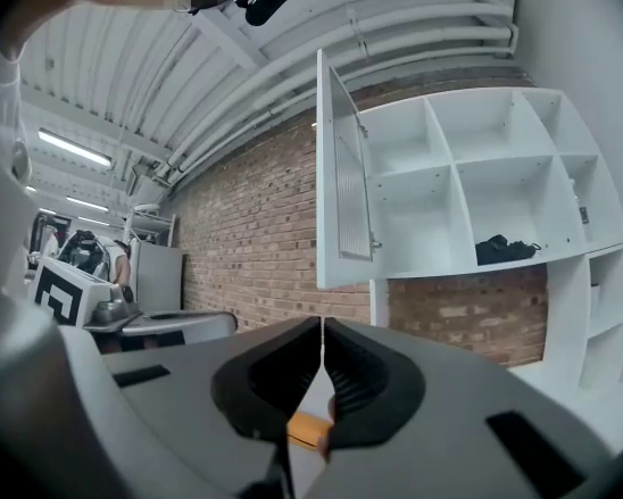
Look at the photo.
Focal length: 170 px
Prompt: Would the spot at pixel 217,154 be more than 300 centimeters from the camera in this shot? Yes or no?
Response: no

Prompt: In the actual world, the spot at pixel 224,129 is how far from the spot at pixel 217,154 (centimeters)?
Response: 59.4

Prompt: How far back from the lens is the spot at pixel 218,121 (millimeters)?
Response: 1485

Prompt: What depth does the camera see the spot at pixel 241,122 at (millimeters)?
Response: 1248

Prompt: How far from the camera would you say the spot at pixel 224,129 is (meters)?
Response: 1.268

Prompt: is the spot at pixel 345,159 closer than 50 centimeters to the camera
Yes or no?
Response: yes

